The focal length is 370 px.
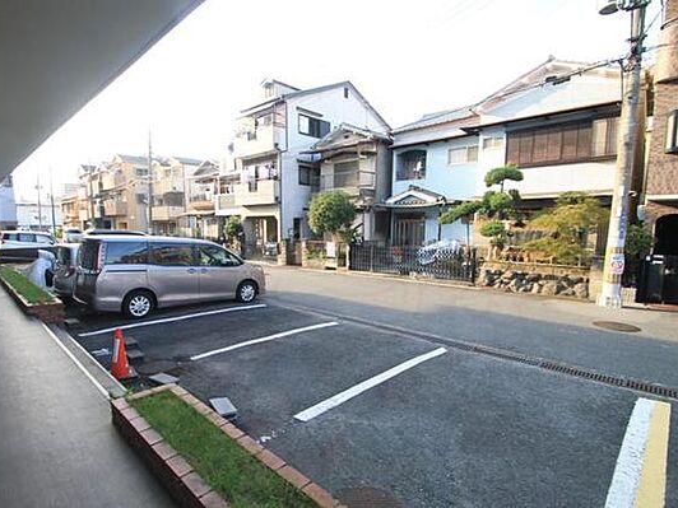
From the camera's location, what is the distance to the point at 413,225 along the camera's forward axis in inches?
750

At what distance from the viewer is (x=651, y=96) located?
11929 mm

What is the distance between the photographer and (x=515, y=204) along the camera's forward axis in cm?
1225

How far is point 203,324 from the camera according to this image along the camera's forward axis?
6.70 m

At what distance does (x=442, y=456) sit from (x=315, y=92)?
22309 mm

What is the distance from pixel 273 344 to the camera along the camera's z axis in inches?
223

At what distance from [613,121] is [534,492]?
13668mm

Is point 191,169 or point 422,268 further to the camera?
point 191,169

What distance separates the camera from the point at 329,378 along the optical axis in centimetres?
444

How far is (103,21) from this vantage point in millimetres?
2793

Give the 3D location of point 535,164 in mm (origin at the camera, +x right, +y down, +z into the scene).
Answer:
(7265, -3310, 13796)

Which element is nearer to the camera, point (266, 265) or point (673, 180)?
point (673, 180)

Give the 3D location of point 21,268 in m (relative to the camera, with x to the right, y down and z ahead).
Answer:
(-12.87, 0.56, 14.35)

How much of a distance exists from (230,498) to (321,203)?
1409cm

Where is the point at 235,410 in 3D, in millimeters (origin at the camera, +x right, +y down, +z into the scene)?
(-1006, 1507, 3486)

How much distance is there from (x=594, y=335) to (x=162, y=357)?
724 centimetres

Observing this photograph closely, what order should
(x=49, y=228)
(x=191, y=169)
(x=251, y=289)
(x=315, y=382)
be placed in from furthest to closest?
(x=49, y=228), (x=191, y=169), (x=251, y=289), (x=315, y=382)

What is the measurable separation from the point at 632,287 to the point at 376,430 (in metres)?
9.34

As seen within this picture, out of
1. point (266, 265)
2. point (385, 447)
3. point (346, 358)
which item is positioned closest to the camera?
point (385, 447)

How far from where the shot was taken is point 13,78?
379 centimetres

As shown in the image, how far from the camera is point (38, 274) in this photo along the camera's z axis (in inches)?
363

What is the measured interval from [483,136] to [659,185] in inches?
253

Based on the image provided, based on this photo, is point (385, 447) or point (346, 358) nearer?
point (385, 447)
